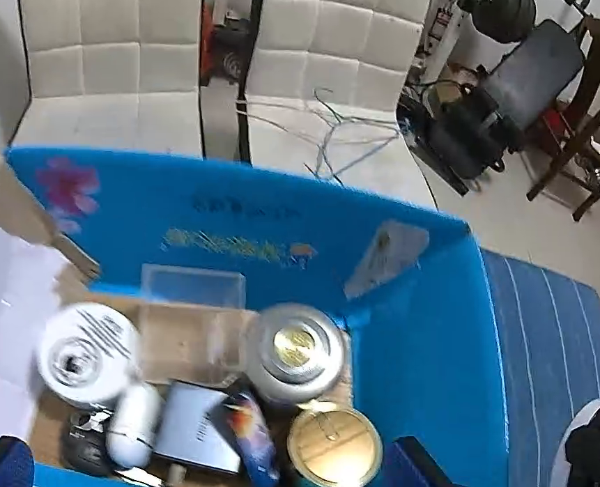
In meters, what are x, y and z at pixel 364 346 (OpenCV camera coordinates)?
(0.053, 0.079, 0.330)

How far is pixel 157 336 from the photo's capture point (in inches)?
11.81

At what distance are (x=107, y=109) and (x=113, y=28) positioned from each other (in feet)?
0.627

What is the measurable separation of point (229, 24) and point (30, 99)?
1.110 metres

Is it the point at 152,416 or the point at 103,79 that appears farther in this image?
the point at 103,79

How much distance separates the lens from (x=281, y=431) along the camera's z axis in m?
0.270

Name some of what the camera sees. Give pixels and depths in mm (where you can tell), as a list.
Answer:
- gold tin (335,454): 251 mm
- white tin (89,354): 240 mm
- dark tube (251,440): 242 mm
- blue box (426,370): 280 mm
- silver tin (297,353): 264 mm
- clear plastic case (192,322)

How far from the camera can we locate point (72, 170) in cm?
24.8

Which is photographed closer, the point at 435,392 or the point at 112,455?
the point at 112,455

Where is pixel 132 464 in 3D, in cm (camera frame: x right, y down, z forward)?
(-10.0, 13.6, 22.4)

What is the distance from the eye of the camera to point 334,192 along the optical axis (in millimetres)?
280

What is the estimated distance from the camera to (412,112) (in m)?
1.767

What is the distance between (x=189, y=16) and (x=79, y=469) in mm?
874

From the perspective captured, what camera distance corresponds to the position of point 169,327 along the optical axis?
1.006 ft

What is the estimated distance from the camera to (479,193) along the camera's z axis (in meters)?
1.755

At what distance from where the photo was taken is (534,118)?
1.562m

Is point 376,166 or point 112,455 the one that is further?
point 376,166

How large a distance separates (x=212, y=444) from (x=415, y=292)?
18.1cm
